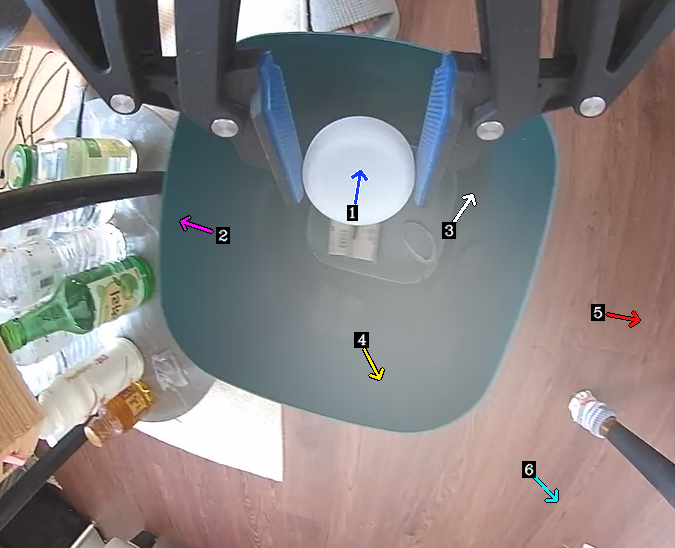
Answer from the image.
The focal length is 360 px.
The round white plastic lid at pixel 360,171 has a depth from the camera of 12 cm.
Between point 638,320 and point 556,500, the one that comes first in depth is point 638,320.
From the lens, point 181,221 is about 23 cm away.
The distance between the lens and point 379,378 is 26 cm.
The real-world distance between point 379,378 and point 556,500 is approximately 61 cm.
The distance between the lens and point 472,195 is 34 cm.
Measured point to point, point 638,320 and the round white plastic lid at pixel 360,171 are 56 cm apart.
